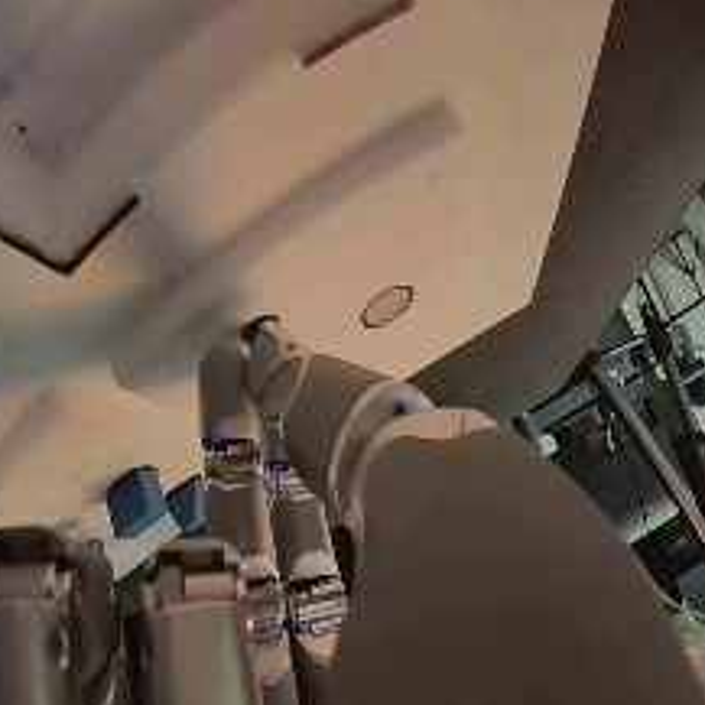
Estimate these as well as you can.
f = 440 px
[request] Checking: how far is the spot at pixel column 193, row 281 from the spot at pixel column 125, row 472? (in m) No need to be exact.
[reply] ~0.09 m
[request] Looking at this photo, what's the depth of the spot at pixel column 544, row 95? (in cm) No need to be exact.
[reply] ~12 cm
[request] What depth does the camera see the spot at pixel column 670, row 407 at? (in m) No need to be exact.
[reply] ~0.61 m
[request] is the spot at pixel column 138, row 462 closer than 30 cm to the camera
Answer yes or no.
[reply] Yes
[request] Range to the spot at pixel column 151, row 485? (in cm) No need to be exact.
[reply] ~17 cm
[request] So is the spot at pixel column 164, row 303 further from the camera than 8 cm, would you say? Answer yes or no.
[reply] Yes
